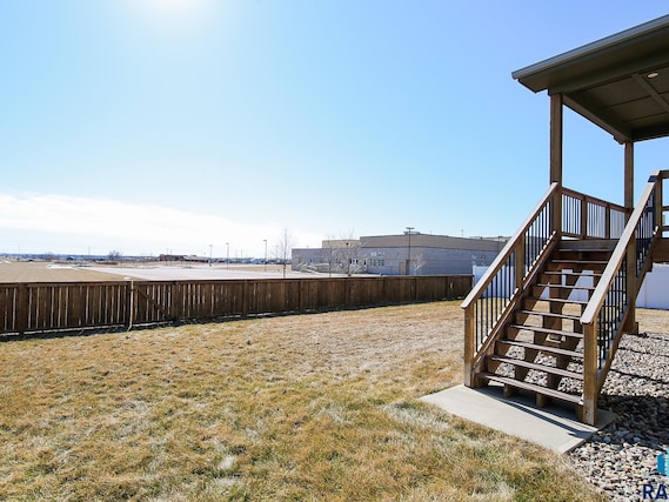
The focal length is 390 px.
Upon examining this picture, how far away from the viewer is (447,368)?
5641 millimetres

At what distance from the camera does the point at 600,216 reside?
698 cm

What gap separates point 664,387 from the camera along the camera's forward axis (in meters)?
5.03

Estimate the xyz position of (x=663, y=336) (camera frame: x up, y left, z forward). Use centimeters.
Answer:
(-182, -695, 857)

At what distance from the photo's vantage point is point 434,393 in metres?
4.53

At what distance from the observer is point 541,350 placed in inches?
177

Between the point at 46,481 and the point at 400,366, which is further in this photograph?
the point at 400,366

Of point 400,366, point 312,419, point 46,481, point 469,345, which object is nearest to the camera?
point 46,481

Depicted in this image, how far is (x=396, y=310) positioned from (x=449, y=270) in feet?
116

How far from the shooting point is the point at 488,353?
191 inches

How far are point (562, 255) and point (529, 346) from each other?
2044 mm

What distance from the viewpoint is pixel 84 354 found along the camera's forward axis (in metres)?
6.14

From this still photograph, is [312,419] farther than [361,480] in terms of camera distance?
Yes

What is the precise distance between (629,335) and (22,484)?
33.7 ft

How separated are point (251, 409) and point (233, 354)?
2512 mm

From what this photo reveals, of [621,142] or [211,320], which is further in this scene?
[211,320]

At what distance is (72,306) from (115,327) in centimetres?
99

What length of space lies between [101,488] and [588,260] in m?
6.34

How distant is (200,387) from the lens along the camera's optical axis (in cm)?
462

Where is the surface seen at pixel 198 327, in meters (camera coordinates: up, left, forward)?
(-1.76, 3.13, 8.84)

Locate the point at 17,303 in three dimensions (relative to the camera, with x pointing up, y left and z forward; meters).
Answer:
(-1.07, 6.42, 7.64)

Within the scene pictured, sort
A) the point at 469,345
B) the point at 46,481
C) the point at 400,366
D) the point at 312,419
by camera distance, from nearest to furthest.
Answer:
1. the point at 46,481
2. the point at 312,419
3. the point at 469,345
4. the point at 400,366

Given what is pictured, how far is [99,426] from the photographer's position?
349 centimetres
